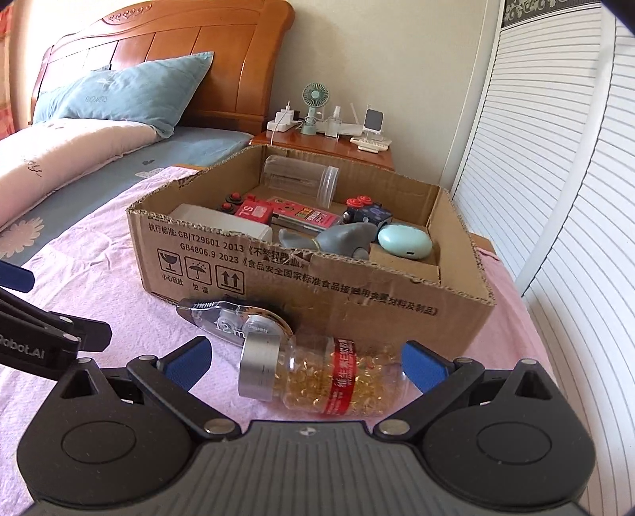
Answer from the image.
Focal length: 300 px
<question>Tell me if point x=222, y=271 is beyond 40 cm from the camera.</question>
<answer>No</answer>
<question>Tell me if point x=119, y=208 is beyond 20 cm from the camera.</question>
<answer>Yes</answer>
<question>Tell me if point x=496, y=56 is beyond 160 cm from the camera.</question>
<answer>No</answer>
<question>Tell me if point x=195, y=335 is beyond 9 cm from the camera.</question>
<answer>Yes</answer>
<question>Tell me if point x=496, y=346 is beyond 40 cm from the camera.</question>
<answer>No</answer>
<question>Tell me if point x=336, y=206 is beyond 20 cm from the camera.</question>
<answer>Yes</answer>
